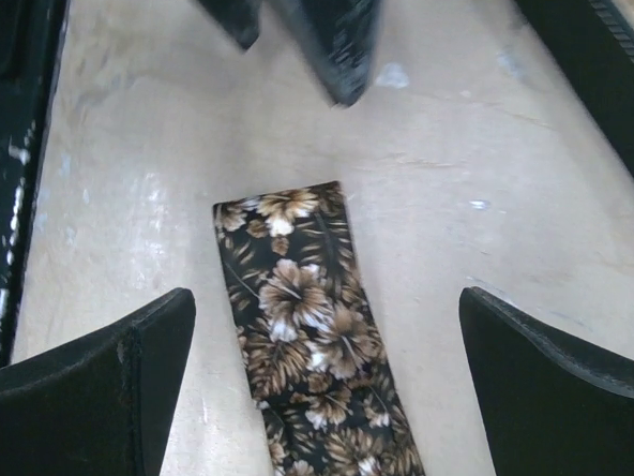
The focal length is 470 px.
Is the separation between the spot at (552, 169) and the camera under 15 centimetres? (yes/no)
=> No
How far is the spot at (494, 15) from me, looking through this camera? Use a full sentence.
=> Relative to the camera, the spot at (494, 15) sits at a depth of 26.9 centimetres.
Which lies at a shorter distance from the camera: the spot at (259, 239) or the spot at (211, 404)? Use a full sentence.
=> The nearer to the camera, of the spot at (259, 239) and the spot at (211, 404), is the spot at (259, 239).
At what distance from the camera does the spot at (619, 144) appear? Use a full sentence.
=> Along the camera's viewing axis, the spot at (619, 144) is 24.6 centimetres out.
i need the depth for the spot at (96, 173)
Use a full sentence.
=> The range from the camera to the spot at (96, 173) is 23.9 centimetres.
depth from camera for the spot at (419, 193)
Use a full sentence.
=> Seen from the camera, the spot at (419, 193) lies at a depth of 24.2 centimetres.
